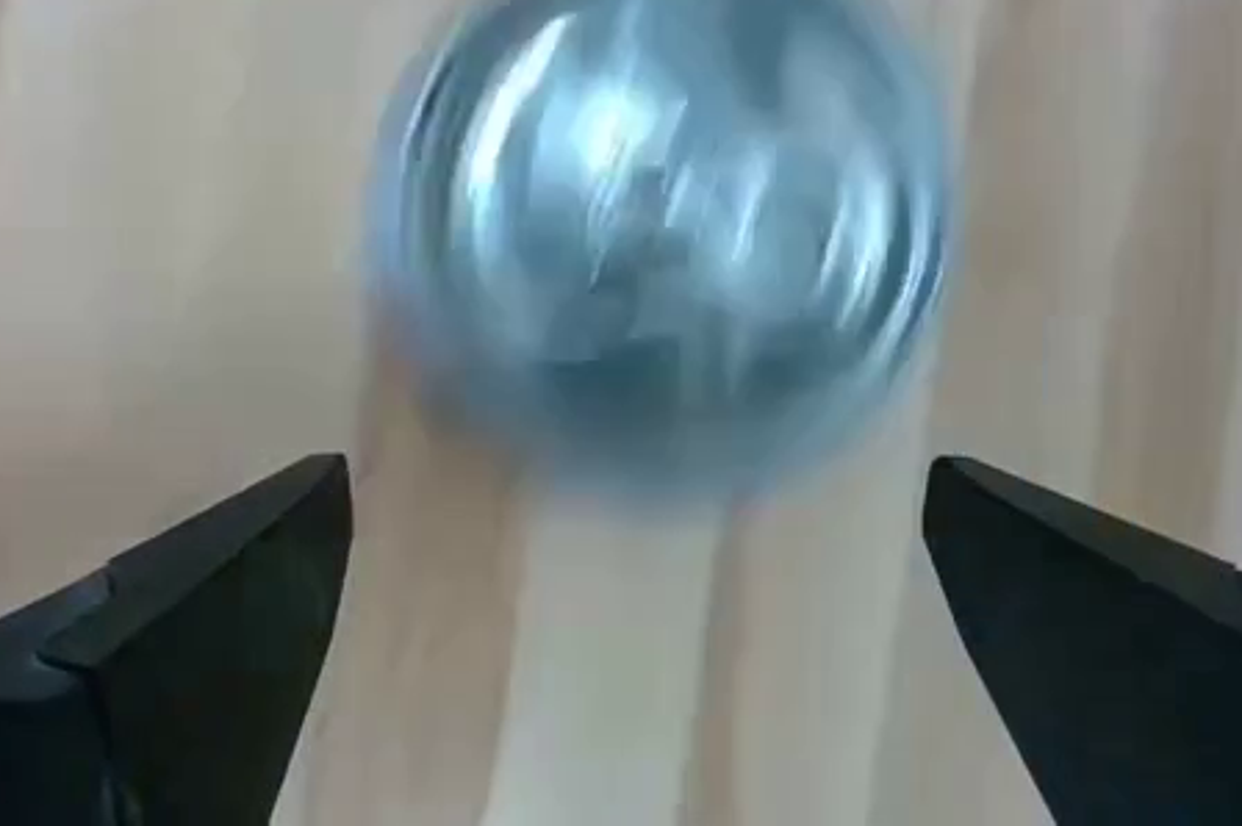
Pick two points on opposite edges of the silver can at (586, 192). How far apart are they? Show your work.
Real span: about 13.3 cm
Edges: (380, 163), (942, 243)
Span in pixels = sqrt((942 - 380)^2 + (243 - 163)^2) = 568 px
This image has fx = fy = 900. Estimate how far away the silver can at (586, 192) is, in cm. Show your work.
Depth = focal length * real span / span in pixels = 900 * 13.3 / 568 = 21.1 cm
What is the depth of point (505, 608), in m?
0.207
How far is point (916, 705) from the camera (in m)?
0.216
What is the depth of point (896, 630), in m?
0.215
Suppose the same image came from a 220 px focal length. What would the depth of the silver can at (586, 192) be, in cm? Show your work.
Depth = focal length * real span / span in pixels = 220 * 13.3 / 568 = 5.2 cm
